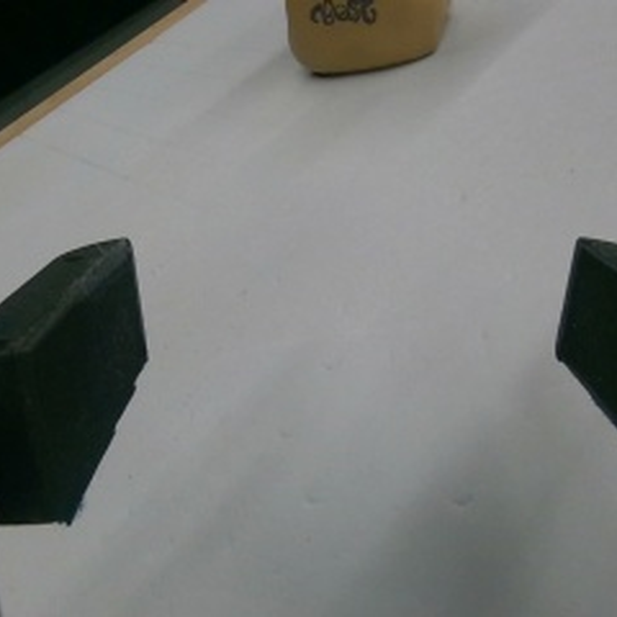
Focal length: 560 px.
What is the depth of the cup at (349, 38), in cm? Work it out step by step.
Actual size ≈ 7.3 cm
Endpoints: (289, 38), (440, 38)
Size in pixels = 440 − 289 = 151 px
Distance from the camera = focal length × actual size / size in pixels = 560 × 7.3 / 151 = 27.1 cm
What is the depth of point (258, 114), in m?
0.286
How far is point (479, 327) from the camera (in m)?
0.158
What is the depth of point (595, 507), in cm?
11.9
